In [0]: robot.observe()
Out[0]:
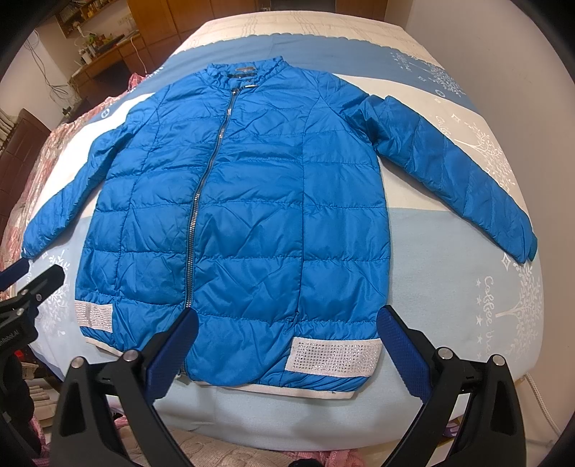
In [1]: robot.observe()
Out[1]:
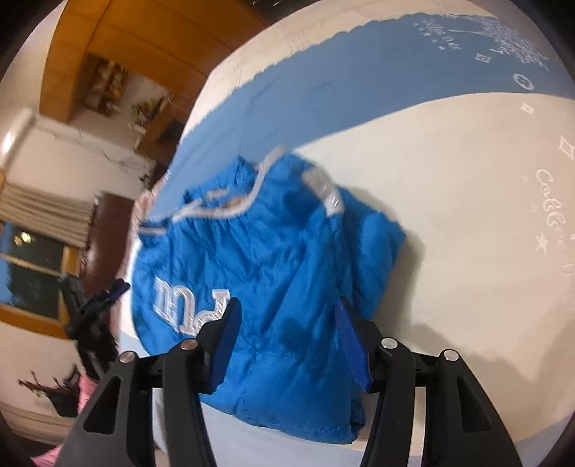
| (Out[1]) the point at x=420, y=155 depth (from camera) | 16.3 cm |
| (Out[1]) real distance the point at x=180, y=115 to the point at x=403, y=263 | 253.1 cm |
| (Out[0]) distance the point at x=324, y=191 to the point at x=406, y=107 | 24.0 cm |
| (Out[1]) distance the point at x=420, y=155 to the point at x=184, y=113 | 245.5 cm |
